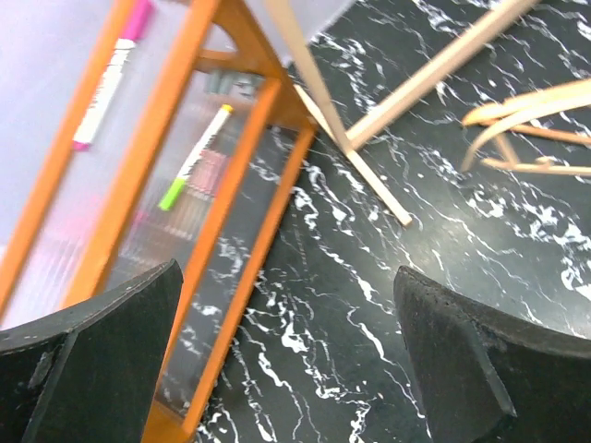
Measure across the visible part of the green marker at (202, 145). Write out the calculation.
Physical span ≈ 14.4 cm
Endpoints: (162, 210), (228, 104)
Span in pixels = √((228 - 162)² + (210 - 104)²) = 125 px
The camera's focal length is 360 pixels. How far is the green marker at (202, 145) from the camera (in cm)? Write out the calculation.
Distance from the camera = focal length × physical span / span in pixels = 360 × 14.4 / 125 = 41.5 cm
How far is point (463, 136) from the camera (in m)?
0.480
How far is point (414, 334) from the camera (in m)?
0.121
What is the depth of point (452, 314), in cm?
9.2
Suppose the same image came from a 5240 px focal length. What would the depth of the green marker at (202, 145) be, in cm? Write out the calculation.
Distance from the camera = focal length × physical span / span in pixels = 5240 × 14.4 / 125 = 603.6 cm
